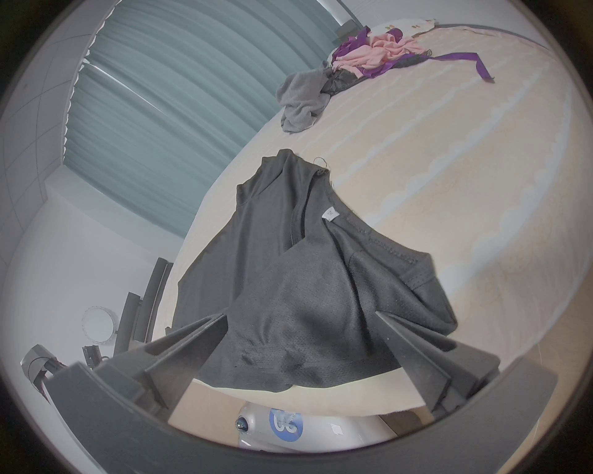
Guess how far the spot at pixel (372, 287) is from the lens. Approximately 98mm
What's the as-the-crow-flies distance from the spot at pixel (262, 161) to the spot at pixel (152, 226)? Approximately 2593mm
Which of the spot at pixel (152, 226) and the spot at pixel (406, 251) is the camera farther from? The spot at pixel (152, 226)
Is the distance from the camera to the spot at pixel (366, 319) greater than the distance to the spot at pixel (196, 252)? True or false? False
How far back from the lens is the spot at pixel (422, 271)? Approximately 81mm
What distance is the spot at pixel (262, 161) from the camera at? Approximately 405mm
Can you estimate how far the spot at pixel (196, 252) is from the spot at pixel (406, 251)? Approximately 610mm
